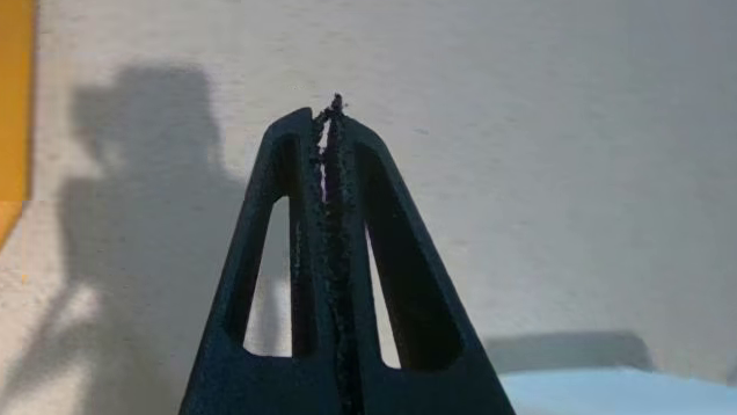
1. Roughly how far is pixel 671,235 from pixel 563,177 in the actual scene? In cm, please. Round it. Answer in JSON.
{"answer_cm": 10}
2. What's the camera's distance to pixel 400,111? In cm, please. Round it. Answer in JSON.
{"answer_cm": 51}
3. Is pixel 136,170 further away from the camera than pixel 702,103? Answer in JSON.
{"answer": false}
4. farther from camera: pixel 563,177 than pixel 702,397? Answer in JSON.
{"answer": true}
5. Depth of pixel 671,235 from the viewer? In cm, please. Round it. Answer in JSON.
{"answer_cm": 60}
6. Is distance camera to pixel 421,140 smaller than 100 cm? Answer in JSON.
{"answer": true}
